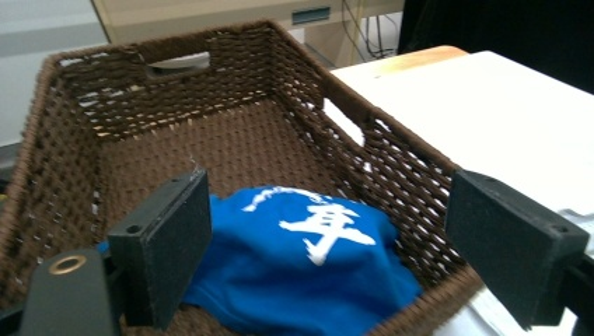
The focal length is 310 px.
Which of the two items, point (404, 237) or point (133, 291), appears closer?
point (133, 291)

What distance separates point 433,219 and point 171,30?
142.3 centimetres

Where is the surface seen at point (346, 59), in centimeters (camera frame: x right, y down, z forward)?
(28.8, -63.5, 176.9)

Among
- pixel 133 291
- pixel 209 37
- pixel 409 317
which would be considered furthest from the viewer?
pixel 209 37

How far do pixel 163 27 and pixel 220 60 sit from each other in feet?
3.640

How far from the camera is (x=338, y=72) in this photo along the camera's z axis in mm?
586

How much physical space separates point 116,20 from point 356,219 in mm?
1388

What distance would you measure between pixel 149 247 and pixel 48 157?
9.68 inches

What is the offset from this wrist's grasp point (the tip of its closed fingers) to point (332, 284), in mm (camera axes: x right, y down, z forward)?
(15, 73, 95)

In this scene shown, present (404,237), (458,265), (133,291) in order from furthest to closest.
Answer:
(404,237) → (458,265) → (133,291)

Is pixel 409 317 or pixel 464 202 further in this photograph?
pixel 409 317

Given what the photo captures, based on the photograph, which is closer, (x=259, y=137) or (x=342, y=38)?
(x=259, y=137)

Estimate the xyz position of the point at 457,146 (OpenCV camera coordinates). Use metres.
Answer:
(0.209, -0.029, 0.396)

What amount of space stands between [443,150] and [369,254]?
0.806 feet

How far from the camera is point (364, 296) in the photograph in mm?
206

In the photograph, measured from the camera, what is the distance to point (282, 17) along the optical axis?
57.70 inches

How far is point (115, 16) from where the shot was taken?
1.189 meters

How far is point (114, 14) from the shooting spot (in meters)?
1.185

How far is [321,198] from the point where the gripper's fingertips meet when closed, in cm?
15.1

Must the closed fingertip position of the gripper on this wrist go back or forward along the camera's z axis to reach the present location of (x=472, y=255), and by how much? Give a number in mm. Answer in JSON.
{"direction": "back", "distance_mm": 28}

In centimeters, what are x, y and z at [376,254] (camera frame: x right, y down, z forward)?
(5.3, 5.8, 20.4)

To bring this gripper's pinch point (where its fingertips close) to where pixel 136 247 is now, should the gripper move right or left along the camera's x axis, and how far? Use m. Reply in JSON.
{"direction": "left", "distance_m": 0.042}

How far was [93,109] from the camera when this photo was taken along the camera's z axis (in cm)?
36.9

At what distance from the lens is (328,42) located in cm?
186.9

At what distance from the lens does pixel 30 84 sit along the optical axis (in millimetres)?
1158

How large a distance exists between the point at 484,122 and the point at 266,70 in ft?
1.063

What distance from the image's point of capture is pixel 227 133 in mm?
412
